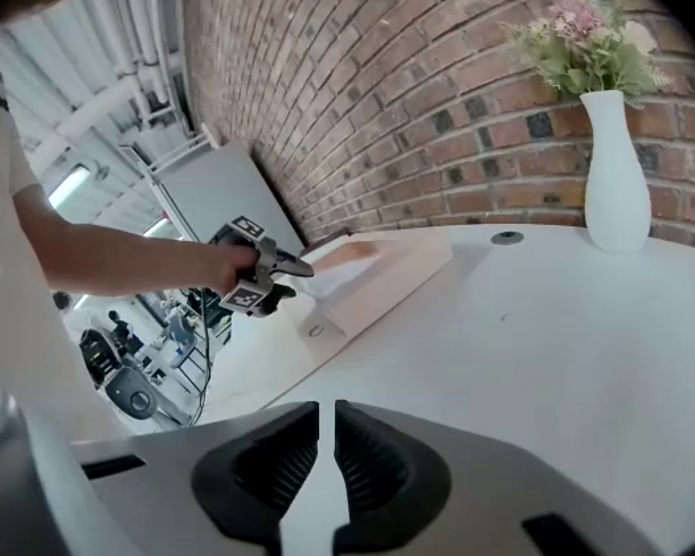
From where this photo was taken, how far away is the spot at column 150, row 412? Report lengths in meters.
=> 1.048 m
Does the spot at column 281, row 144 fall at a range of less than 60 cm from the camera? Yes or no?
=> no
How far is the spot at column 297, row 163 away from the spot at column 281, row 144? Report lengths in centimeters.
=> 13.9 cm
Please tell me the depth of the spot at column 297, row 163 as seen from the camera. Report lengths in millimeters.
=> 906 mm
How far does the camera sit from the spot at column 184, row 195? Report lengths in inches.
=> 35.1 in
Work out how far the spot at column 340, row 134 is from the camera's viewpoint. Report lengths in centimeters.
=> 61.0 cm
